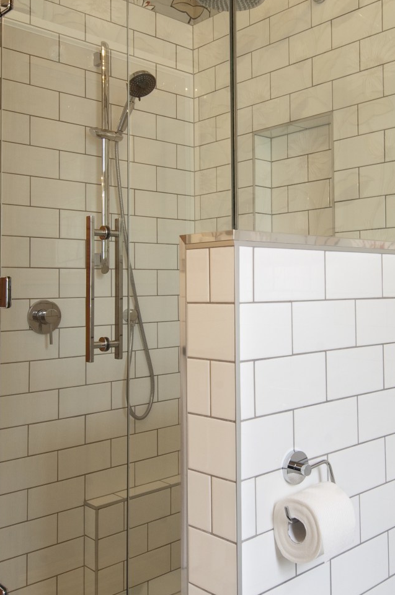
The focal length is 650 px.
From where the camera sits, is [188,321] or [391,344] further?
[391,344]

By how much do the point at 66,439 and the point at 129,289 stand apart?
1.62ft

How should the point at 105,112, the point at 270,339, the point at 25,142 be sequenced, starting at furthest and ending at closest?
the point at 25,142, the point at 105,112, the point at 270,339

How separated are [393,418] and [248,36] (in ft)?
2.93

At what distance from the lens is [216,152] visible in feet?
3.81

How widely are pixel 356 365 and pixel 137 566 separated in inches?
23.2

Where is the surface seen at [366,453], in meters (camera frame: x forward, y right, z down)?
(1.39, 0.36, 0.33)

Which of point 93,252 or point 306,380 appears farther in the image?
point 93,252

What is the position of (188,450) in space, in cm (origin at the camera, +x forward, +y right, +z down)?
(122, -1, 28)

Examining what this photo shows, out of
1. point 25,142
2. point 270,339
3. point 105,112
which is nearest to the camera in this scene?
point 270,339

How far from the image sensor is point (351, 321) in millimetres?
1343

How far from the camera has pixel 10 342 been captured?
197 cm

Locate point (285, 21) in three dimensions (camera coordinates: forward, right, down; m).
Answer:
(1.24, 0.17, -0.55)

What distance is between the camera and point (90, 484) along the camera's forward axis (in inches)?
60.5

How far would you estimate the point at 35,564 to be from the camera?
1816 mm

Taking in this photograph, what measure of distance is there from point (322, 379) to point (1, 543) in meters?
1.24

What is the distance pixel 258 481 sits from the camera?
1.15m

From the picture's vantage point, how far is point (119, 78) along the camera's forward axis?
4.52 feet

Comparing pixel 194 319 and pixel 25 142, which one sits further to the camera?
pixel 25 142

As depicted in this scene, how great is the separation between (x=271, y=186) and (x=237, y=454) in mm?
484

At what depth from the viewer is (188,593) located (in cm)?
123

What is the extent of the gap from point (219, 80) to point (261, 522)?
78 cm

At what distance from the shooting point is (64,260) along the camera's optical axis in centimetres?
165
